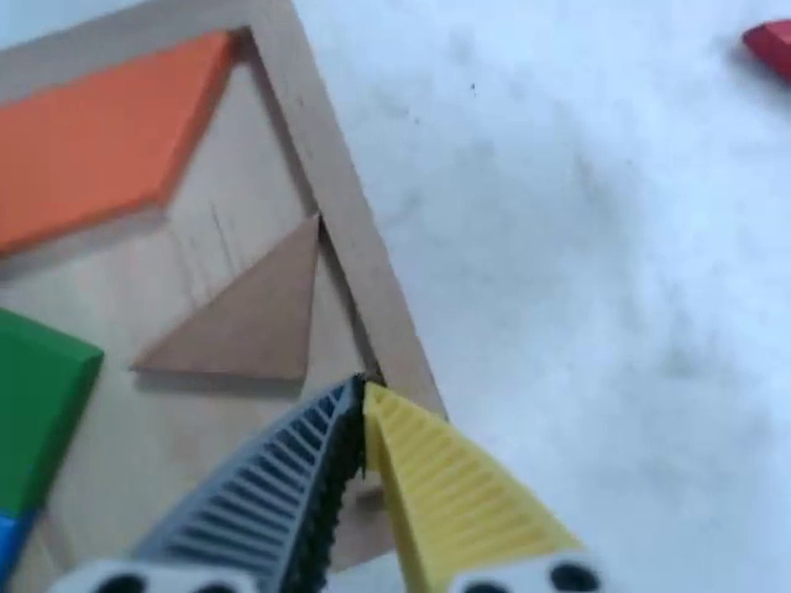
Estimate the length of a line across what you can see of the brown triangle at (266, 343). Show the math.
Physical size ≈ 2.6 cm
Edges: (223, 289), (299, 384)
Apparent size = √((299 − 223)² + (384 − 289)²) = 122 px
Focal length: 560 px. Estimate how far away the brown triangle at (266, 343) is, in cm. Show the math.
Distance from the camera = focal length × physical size / apparent size = 560 × 2.6 / 122 = 11.9 cm
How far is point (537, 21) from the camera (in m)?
0.12
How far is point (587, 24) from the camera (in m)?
0.13
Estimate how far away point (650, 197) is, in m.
0.13
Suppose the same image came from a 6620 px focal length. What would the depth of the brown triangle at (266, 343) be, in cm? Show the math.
Distance from the camera = focal length × physical size / apparent size = 6620 × 2.6 / 122 = 141.1 cm
